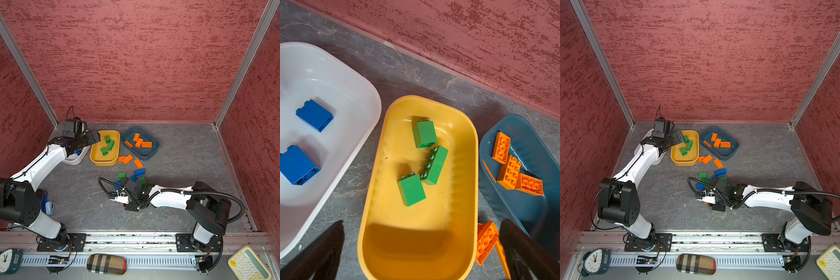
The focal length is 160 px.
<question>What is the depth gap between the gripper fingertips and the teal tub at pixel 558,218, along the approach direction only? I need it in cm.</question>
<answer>Roughly 16.3cm</answer>
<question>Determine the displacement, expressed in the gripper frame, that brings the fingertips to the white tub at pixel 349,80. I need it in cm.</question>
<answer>11.1cm to the left, 5.4cm up, 20.1cm forward</answer>
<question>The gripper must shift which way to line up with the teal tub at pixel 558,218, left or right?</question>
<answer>Right</answer>
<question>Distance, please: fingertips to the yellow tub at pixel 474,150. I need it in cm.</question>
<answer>Roughly 20.3cm</answer>
